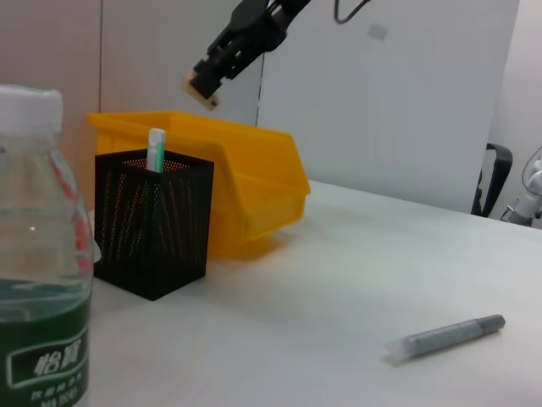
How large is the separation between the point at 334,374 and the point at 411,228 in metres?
0.39

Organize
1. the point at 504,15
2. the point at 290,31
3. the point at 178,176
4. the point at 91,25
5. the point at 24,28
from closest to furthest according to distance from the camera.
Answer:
the point at 178,176
the point at 24,28
the point at 91,25
the point at 504,15
the point at 290,31

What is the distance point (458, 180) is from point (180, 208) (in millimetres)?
590

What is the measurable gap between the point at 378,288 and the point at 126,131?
1.001 ft

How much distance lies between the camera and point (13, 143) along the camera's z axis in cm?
21.8

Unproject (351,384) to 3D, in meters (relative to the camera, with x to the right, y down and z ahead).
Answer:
(0.058, 0.120, 0.349)

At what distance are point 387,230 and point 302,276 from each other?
0.725 feet

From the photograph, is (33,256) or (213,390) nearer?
(33,256)

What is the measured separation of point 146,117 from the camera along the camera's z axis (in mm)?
634

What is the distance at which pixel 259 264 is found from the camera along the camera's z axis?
532 millimetres

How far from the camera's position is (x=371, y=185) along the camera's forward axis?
3.011 feet

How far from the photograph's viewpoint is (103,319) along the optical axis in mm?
394

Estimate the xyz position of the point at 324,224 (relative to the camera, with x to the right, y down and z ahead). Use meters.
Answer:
(0.079, 0.025, 0.686)

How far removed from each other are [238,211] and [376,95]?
48.5 cm

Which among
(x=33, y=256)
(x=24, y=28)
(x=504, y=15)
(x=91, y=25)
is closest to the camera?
(x=33, y=256)

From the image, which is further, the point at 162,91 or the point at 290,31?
the point at 290,31

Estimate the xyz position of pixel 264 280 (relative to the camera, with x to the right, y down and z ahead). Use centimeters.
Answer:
(-0.1, 7.1, 49.4)

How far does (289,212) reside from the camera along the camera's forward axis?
569 mm

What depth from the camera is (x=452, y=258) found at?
615 millimetres

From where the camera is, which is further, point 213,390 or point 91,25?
point 91,25

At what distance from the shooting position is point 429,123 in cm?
86.1

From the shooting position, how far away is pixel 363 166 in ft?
3.00

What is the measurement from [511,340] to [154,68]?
1.696ft
